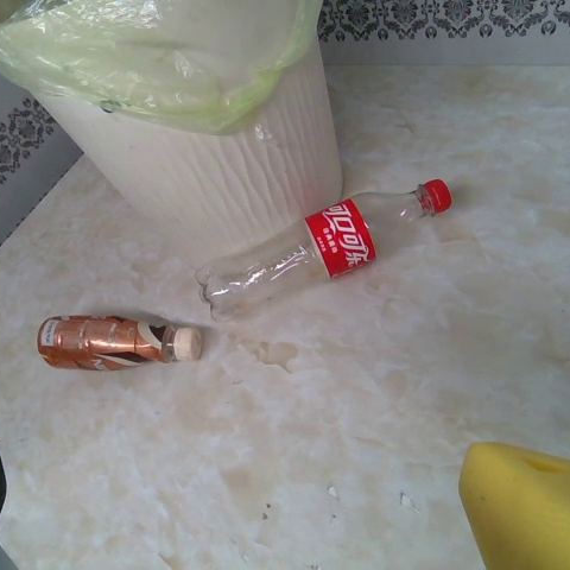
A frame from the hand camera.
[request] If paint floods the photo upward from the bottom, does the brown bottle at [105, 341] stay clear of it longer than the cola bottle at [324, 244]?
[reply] No
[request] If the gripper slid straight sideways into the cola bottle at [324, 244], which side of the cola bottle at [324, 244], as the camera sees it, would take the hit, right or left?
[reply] Left
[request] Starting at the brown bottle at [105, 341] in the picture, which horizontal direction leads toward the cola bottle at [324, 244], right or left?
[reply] Right
